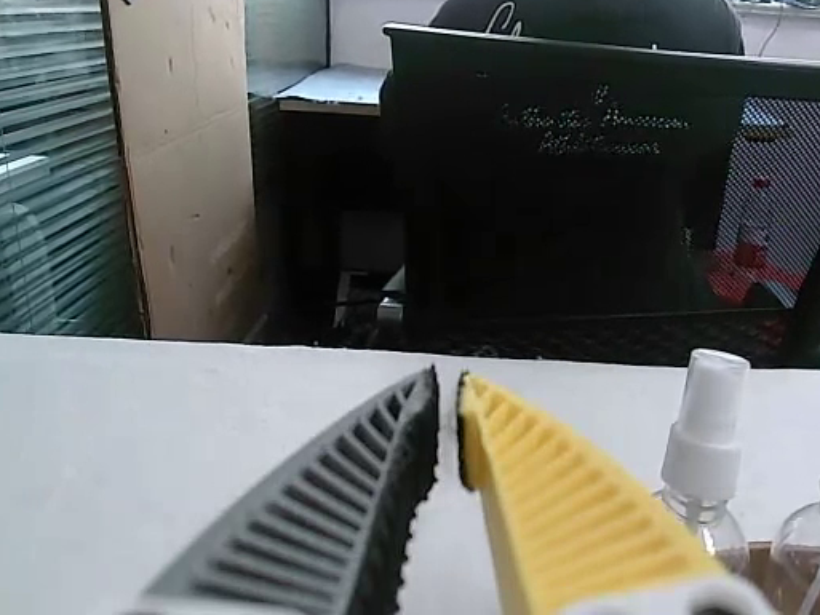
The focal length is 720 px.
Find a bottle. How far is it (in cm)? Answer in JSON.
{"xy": [704, 454], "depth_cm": 21.8}
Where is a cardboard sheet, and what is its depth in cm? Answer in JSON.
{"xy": [173, 16], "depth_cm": 108.4}
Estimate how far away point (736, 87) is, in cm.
61.4
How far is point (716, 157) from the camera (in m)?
0.67
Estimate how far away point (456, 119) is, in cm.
64.5
